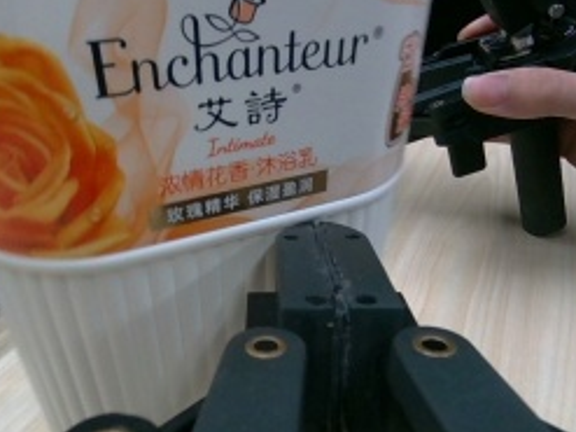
Guess how far the orange rose label located at (157, 124) is from the lens. I need it in mm.
Around 104 millimetres

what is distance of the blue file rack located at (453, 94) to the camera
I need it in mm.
Can't see any blue file rack

